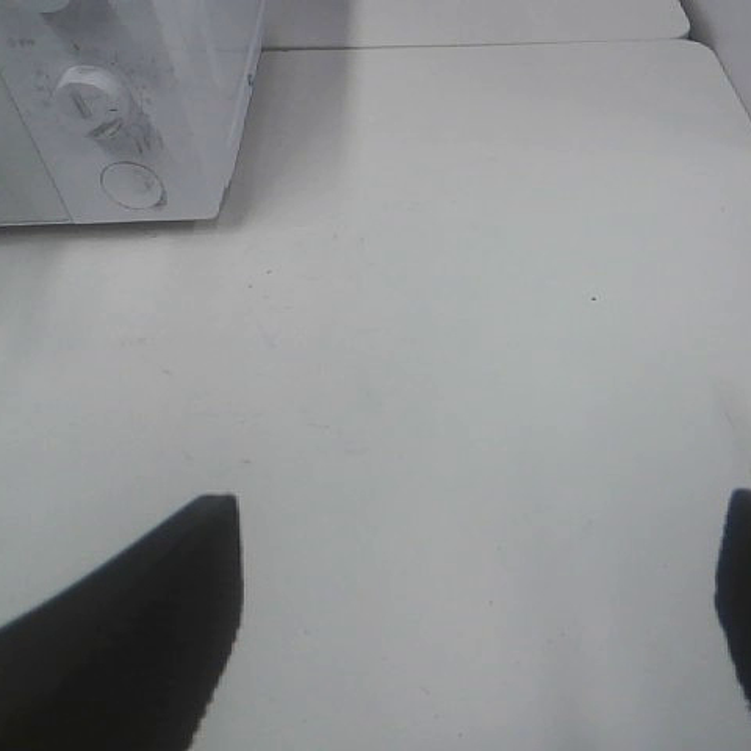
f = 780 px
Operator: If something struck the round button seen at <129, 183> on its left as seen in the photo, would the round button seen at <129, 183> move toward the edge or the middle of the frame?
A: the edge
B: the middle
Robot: B
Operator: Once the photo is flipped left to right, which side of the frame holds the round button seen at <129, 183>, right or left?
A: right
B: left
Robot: A
